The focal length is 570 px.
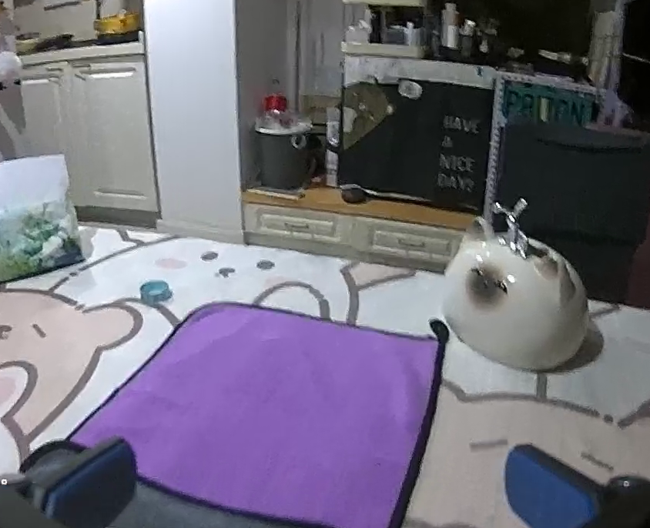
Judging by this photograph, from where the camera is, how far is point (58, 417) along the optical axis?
494 millimetres

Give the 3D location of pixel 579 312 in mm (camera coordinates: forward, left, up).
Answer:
(555, -265, -46)

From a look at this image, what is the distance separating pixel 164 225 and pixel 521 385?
2.369 meters

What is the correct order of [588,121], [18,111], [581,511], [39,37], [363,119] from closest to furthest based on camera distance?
[581,511] → [18,111] → [588,121] → [363,119] → [39,37]

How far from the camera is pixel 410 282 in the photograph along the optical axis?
0.736 meters

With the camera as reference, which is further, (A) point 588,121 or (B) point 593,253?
(A) point 588,121

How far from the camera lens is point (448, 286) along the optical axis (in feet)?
2.079

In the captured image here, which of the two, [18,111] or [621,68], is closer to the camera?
[18,111]

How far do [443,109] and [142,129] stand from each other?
4.388ft

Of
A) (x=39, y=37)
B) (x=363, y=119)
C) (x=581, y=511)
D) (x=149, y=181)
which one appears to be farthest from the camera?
(x=39, y=37)

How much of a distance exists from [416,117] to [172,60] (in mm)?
1047

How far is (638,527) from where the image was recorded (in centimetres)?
6.8

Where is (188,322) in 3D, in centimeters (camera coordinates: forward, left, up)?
(63.9, 15.6, -6.6)

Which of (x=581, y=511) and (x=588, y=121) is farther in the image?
(x=588, y=121)

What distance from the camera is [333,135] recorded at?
2.444m

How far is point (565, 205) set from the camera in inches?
48.82

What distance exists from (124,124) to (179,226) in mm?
559

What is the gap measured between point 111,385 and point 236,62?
193.3cm

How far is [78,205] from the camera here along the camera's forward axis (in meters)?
2.830

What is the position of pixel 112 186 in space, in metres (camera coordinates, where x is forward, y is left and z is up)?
(2.710, 1.057, 0.399)

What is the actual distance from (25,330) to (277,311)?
1.020ft

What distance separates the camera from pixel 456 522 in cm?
40.0

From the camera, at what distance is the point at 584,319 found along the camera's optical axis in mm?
563
